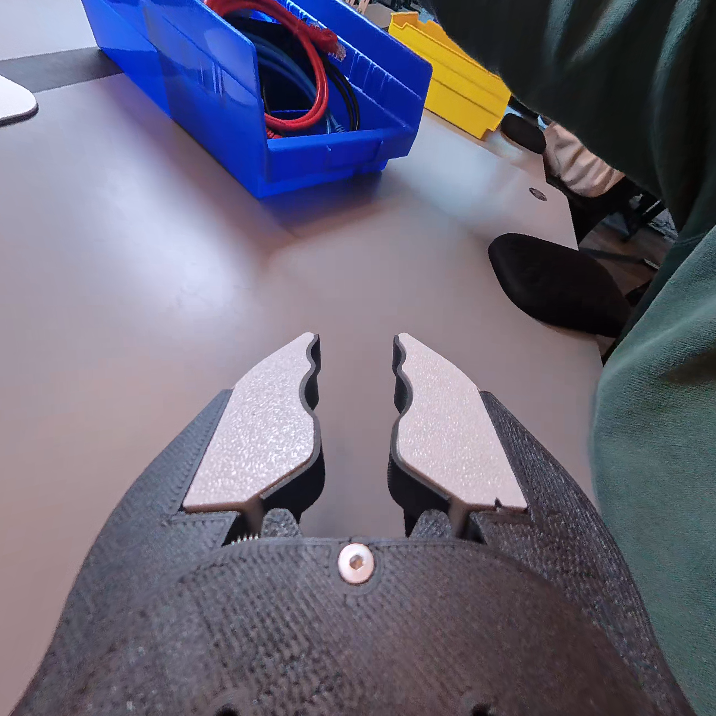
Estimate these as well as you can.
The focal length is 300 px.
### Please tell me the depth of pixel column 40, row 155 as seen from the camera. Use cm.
21.5

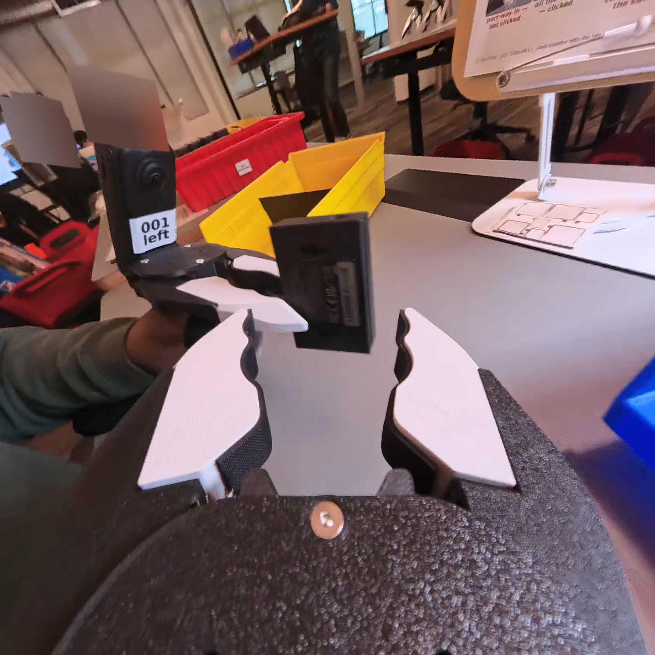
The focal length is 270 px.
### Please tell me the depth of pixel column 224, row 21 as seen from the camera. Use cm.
435.6

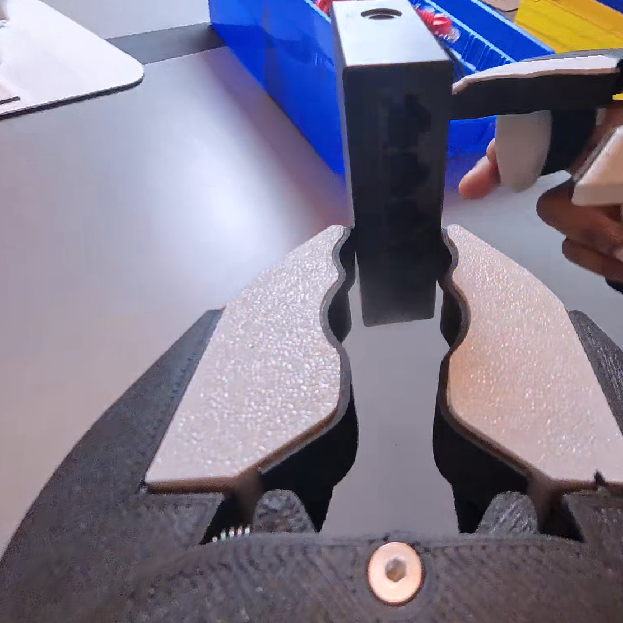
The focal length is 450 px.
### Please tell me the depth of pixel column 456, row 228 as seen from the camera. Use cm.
11.5

